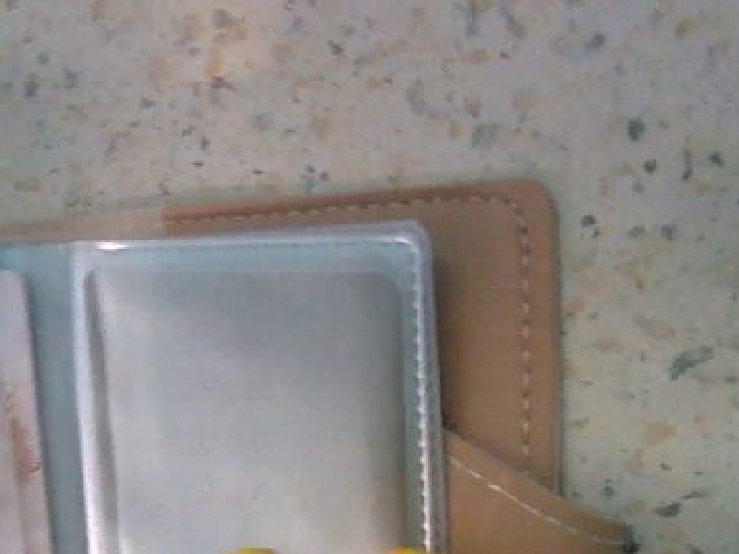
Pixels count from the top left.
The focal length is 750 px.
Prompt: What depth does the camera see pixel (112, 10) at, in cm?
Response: 12.3 centimetres

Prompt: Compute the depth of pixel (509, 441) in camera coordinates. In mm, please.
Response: 98 millimetres

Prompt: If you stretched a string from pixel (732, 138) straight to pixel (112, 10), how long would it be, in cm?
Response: 9.5 centimetres

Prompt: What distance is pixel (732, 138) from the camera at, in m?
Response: 0.086 metres

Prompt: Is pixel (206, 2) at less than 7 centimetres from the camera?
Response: no

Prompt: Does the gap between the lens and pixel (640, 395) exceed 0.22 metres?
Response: no

